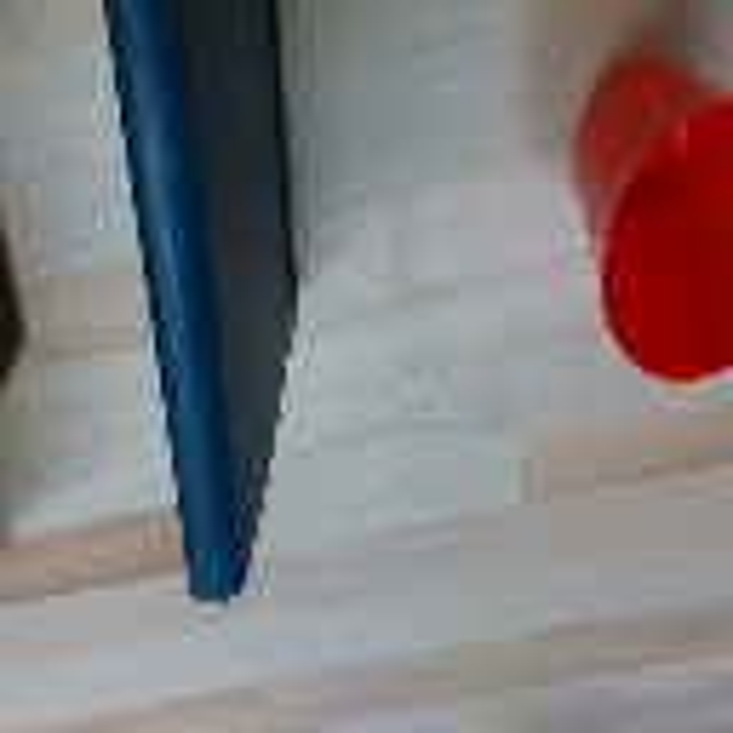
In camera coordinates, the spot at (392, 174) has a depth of 32.7 centimeters.
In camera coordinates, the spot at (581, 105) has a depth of 31.6 centimeters.
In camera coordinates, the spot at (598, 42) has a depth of 30.7 centimeters.
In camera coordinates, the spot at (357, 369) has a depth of 36.5 centimeters.
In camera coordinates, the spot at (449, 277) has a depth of 34.7 centimeters.
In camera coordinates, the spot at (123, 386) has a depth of 36.7 centimeters.
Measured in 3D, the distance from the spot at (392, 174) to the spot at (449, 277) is 4.8 centimeters.
